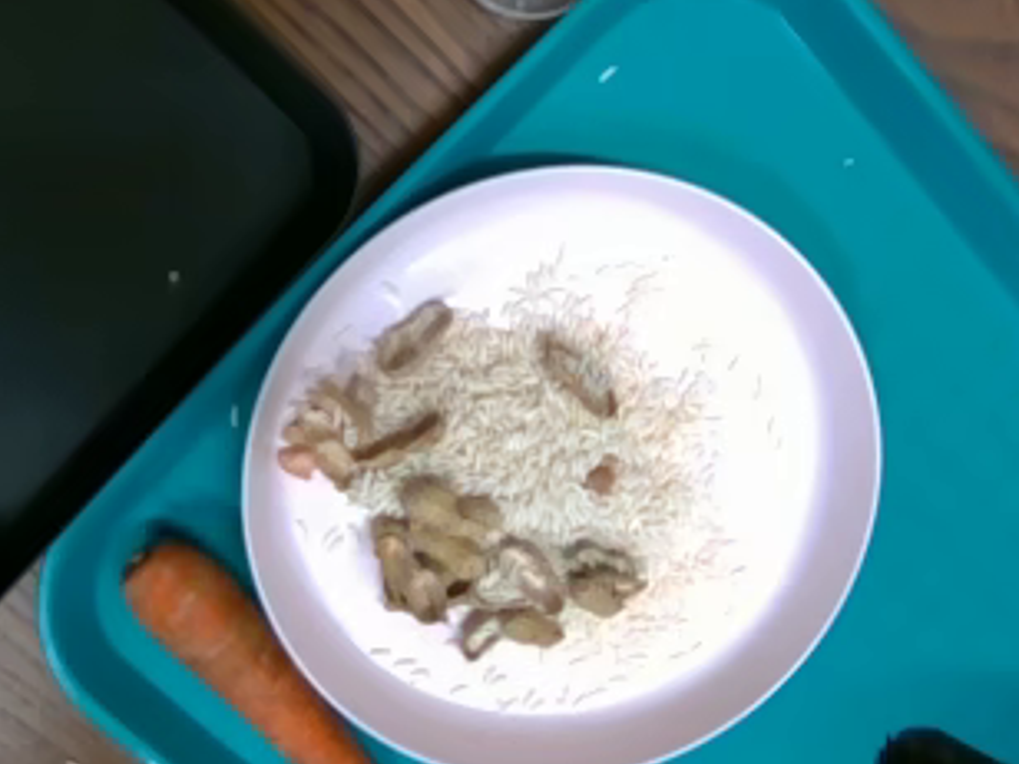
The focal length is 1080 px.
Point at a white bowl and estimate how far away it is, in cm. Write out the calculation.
Location: (749, 325)
Edge pixels: (243, 474), (878, 474)
Size in pixels = 878 - 243 = 635 px
True size ~ 18.7 cm
Distance = focal length * true size / size in pixels = 1080 * 18.7 / 635 = 31.8 cm
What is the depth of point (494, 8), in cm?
29.6
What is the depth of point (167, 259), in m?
0.307
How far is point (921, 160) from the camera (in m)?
0.312
